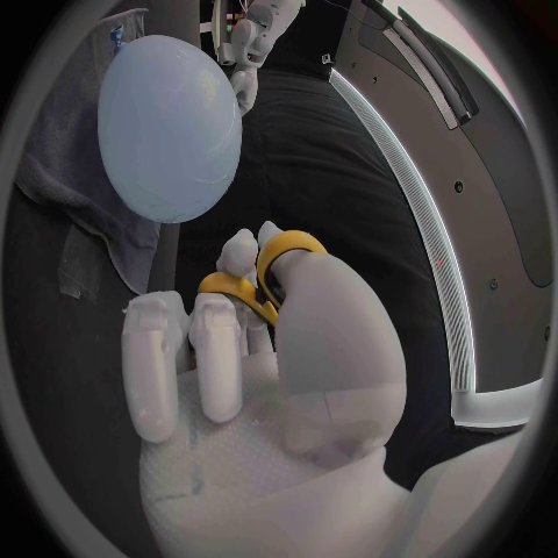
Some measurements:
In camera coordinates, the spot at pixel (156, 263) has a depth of 260 millimetres.
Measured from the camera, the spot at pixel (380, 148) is 1184 millimetres away.
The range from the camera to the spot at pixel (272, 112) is 1069 millimetres.
